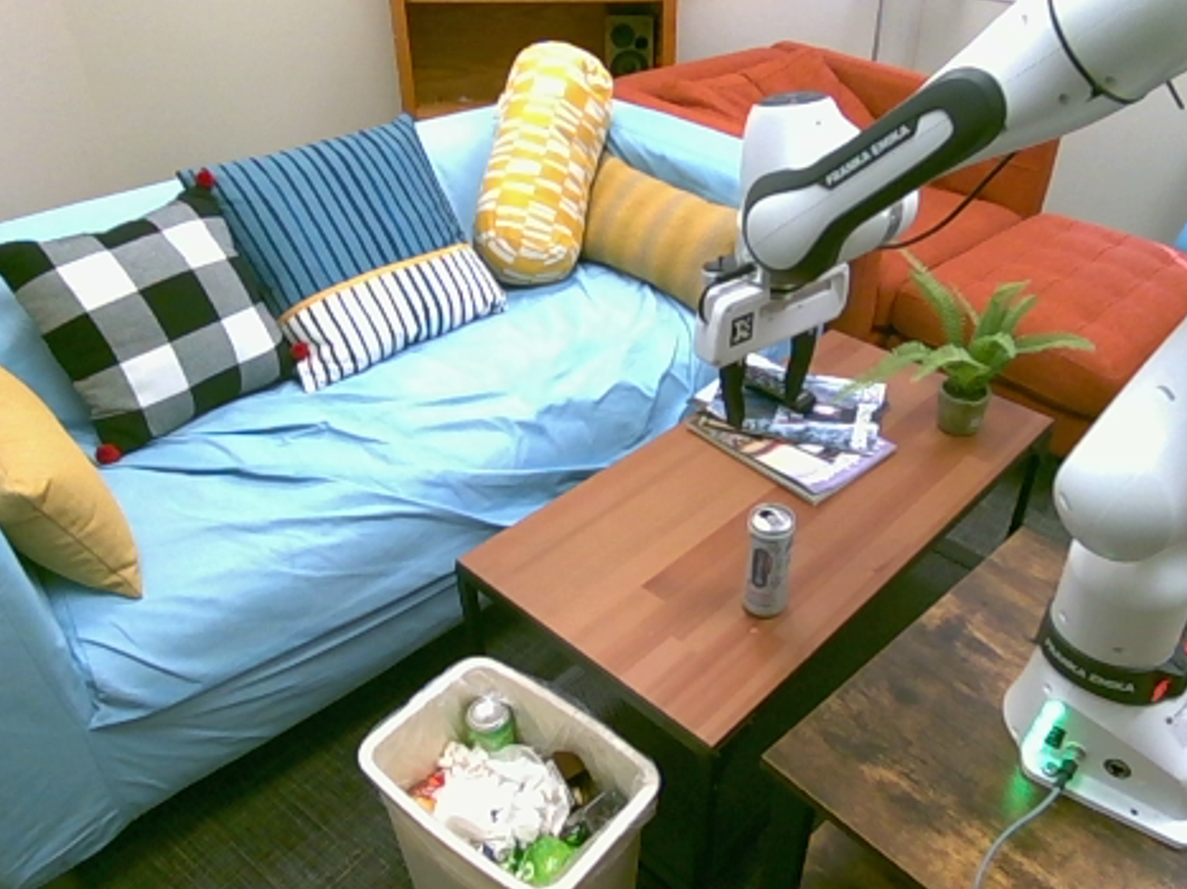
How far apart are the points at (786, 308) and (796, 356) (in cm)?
8.7
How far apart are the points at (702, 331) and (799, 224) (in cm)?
20.0
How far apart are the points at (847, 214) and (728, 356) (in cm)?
24.6
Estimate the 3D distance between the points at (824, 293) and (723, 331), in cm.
14.9
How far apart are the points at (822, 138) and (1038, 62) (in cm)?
23.7
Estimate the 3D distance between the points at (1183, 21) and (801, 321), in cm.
48.4
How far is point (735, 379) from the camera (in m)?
1.056
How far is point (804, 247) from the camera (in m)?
0.838
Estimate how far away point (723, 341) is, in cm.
100.2
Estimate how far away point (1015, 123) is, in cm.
72.3
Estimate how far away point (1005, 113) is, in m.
0.719
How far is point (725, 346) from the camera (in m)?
1.008
